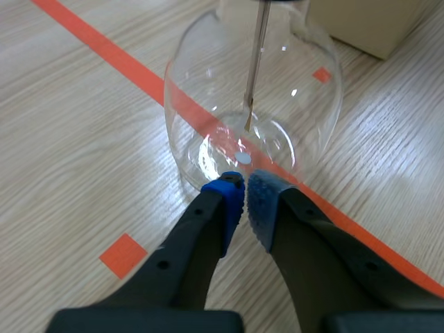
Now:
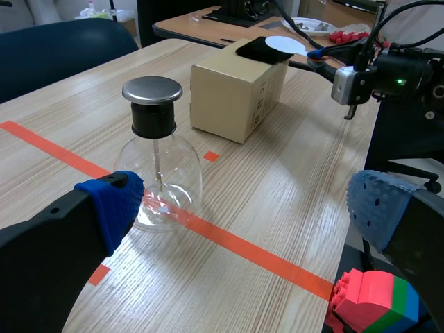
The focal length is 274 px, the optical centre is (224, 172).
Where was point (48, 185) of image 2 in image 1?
[73, 90]
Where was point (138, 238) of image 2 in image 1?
hidden
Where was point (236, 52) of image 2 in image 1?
out of view
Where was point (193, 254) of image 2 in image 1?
hidden
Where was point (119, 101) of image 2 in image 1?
out of view
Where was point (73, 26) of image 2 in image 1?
out of view
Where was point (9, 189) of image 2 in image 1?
[22, 88]
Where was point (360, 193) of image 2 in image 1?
on the gripper
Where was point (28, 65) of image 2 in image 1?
out of view
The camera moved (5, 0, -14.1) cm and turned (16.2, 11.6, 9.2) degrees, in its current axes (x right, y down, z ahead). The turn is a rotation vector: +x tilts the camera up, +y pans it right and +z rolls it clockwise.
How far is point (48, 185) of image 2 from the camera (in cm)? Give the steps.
Match in image 1: (73, 90)
Lens distortion: small
Corrected for the turn = (73, 90) rotated by (-16.2, -11.6, -9.2) degrees = (-9, 196)
Disparity in x = -9 − 48 = -57 px
Pixels from centre = -9 − 224 = -233 px
Depth = (focal length × move right − pixels from centre × move ahead) ÷ disparity = (274 × 5 − (-233) × (-14.1)) ÷ (-57) = (1370 − 3285.3) ÷ (-57) = -1915.3 ÷ (-57) = 33.6 cm
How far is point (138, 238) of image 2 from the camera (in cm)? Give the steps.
Match in image 1: hidden, so can't triangulate
Depth by eye ≈ 29.5 cm
